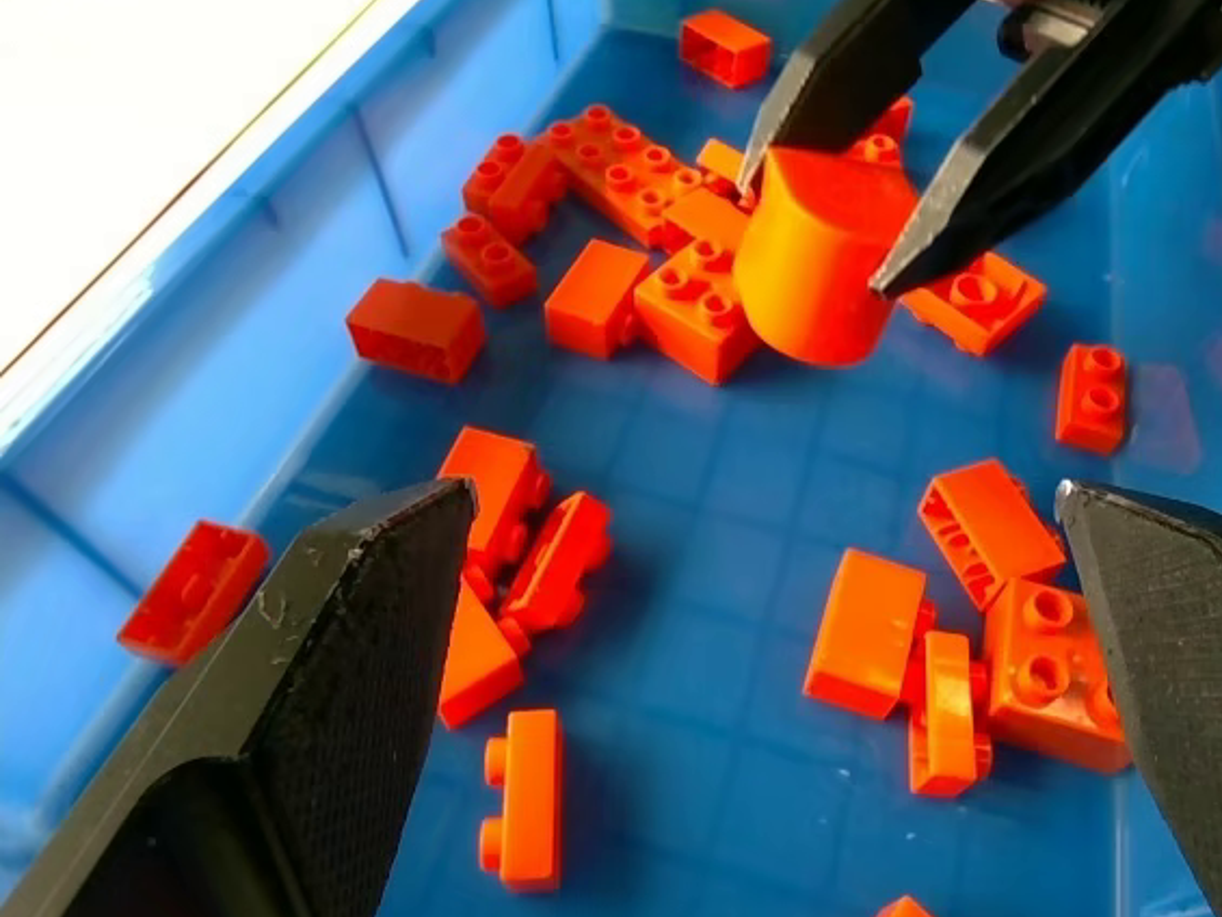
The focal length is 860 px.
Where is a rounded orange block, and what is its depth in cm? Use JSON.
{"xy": [829, 217], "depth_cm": 16.8}
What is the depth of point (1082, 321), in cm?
25.5
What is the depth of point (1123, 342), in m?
0.24
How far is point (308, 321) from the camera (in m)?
0.21
